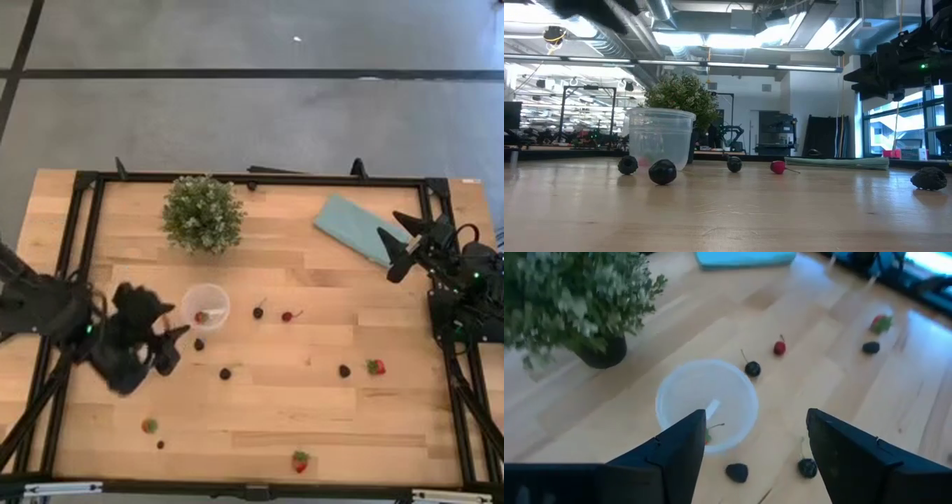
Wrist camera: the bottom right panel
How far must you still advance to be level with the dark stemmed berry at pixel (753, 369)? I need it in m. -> 0.239
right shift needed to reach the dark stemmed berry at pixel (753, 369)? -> Yes.
